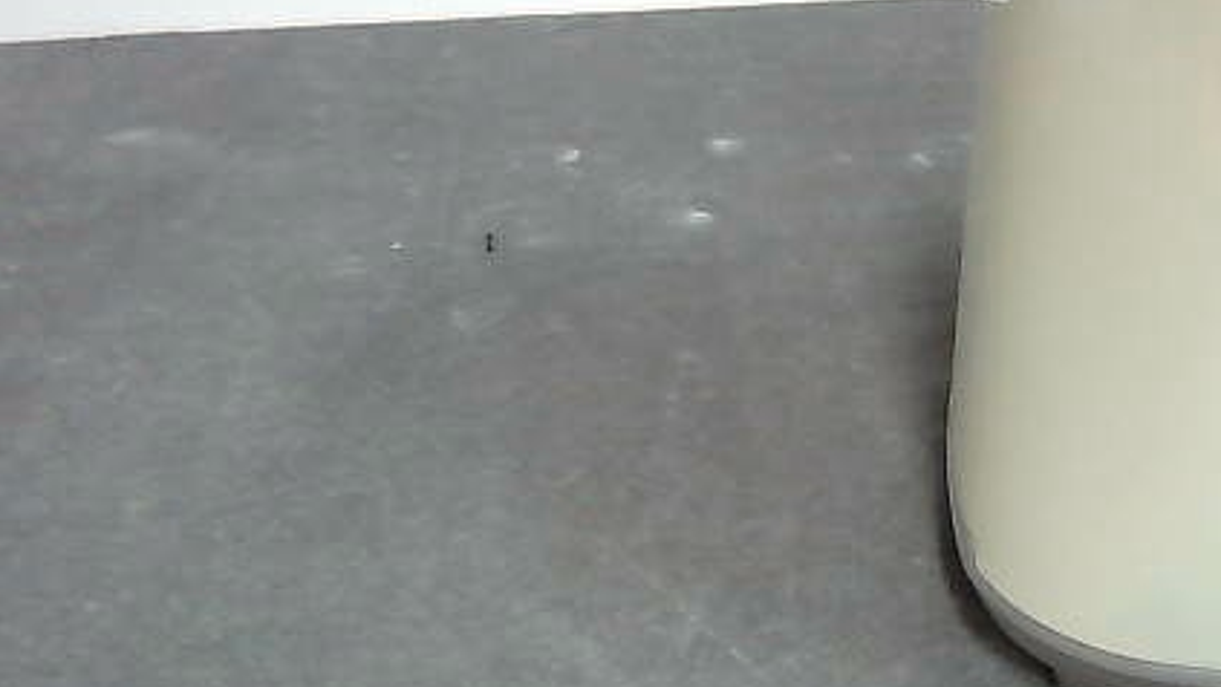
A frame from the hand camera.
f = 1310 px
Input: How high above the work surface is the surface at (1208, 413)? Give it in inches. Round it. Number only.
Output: 3
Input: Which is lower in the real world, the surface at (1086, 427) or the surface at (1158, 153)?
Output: surface at (1086, 427)
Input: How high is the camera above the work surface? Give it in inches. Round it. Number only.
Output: 8
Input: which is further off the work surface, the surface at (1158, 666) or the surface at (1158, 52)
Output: surface at (1158, 52)
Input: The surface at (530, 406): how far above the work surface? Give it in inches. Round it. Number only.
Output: 0
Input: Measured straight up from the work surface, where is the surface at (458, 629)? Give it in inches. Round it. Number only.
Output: 0
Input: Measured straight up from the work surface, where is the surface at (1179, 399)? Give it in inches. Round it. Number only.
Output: 3
